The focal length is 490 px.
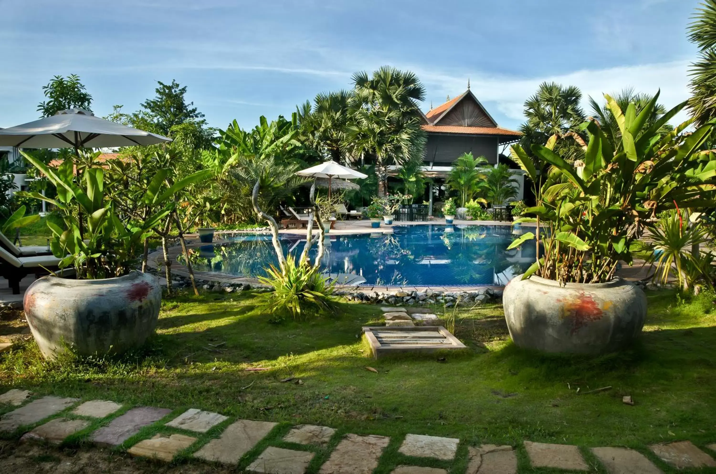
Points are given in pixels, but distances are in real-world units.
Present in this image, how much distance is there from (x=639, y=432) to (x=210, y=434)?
8.40 ft

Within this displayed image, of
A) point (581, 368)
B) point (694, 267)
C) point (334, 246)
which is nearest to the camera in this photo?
point (581, 368)

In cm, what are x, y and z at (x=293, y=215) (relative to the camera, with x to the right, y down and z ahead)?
(-270, -88, 2033)

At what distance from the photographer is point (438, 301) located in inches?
288

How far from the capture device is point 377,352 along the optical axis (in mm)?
4621

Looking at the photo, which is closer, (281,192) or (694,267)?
(694,267)

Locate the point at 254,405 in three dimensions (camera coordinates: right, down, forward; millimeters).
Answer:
(-722, 1175, 3393)

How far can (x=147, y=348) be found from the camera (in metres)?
4.46

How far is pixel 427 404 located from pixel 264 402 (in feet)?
3.79

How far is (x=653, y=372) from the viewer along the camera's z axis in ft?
12.4

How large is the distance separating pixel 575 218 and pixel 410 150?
64.3 feet

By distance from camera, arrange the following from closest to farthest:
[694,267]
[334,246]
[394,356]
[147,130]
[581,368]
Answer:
[581,368] < [394,356] < [694,267] < [334,246] < [147,130]

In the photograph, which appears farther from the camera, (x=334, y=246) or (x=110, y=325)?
(x=334, y=246)

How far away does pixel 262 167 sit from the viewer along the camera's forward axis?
1875 centimetres

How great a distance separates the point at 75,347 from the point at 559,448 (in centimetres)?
370

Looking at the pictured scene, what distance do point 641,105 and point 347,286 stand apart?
48.8 ft

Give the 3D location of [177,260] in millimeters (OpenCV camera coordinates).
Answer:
(-3762, 485, 10133)

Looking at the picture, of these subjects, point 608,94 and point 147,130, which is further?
point 147,130

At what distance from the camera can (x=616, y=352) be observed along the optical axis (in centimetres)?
386

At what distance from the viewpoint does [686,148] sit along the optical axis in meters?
3.79

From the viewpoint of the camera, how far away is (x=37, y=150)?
16578 mm

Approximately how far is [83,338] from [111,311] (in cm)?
30

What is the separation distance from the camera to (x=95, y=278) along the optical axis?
4395 mm
